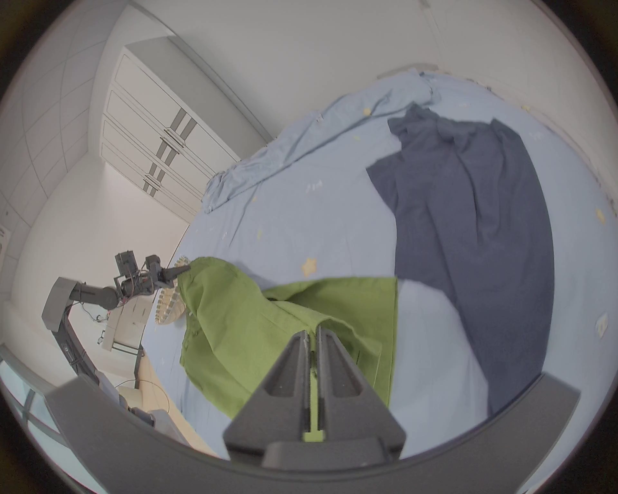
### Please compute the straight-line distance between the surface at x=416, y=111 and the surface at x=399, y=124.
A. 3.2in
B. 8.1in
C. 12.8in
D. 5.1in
A.

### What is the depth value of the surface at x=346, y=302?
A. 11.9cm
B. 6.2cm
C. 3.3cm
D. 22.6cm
D.

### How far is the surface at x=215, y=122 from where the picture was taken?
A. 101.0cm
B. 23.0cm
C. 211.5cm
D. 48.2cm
A.

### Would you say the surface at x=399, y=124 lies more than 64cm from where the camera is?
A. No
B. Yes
A.

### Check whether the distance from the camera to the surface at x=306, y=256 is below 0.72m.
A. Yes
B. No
A.

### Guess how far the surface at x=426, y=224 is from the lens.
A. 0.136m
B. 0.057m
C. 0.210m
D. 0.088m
C.

